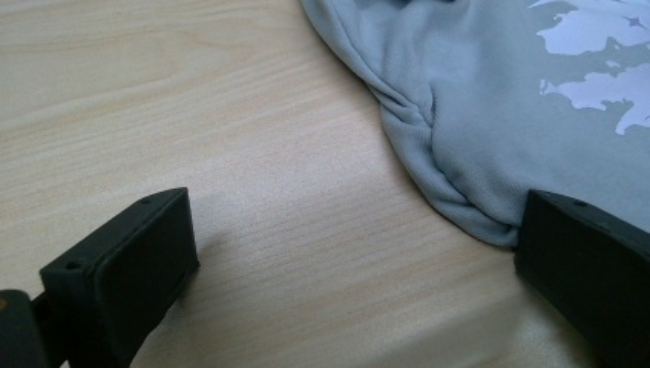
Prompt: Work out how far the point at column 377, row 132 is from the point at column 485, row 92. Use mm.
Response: About 39 mm, straight-line.

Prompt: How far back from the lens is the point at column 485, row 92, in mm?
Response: About 114 mm.

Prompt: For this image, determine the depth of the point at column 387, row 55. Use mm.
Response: It's about 120 mm away.

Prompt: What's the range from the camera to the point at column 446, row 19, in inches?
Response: It's about 5.1 in away.

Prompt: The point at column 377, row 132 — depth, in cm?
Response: About 11.6 cm.

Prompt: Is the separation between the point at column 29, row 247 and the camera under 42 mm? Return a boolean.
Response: false

